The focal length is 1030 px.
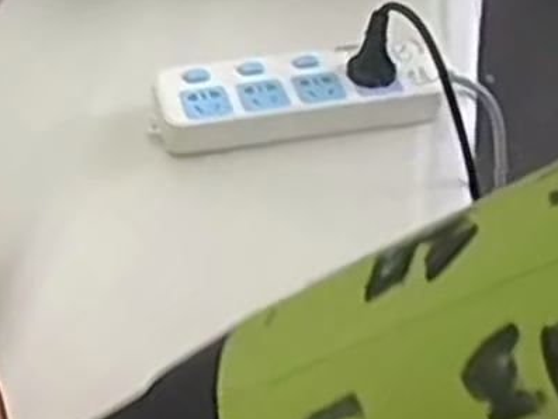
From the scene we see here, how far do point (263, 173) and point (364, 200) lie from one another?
0.070m

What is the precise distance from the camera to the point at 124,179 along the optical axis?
694mm

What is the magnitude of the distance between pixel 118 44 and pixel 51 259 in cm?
33.7

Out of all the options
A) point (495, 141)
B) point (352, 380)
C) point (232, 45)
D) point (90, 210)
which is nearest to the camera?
point (352, 380)

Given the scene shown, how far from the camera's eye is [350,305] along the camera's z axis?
0.719ft

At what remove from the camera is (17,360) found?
602 millimetres

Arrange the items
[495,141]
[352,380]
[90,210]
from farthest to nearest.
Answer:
[495,141] → [90,210] → [352,380]

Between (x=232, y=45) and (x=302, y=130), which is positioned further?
(x=232, y=45)

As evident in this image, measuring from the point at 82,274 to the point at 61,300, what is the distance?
0.024m

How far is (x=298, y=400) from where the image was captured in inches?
8.51

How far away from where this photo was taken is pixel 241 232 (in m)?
0.695

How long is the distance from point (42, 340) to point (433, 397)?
45.6 cm

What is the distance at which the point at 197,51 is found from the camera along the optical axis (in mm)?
930

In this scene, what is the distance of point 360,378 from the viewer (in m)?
0.208

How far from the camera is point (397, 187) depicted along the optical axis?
2.354 feet

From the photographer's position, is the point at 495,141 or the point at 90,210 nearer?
the point at 90,210

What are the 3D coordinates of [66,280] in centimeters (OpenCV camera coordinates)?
(-13.4, 4.6, 64.5)

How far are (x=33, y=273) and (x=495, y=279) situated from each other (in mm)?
480

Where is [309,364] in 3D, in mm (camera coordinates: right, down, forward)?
(6, 32, 218)

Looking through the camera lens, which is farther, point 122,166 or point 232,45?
point 232,45

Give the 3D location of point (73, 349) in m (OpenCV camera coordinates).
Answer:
(-0.126, 0.086, 0.627)

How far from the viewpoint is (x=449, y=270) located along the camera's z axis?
20.6cm

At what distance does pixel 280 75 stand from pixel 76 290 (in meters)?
0.218
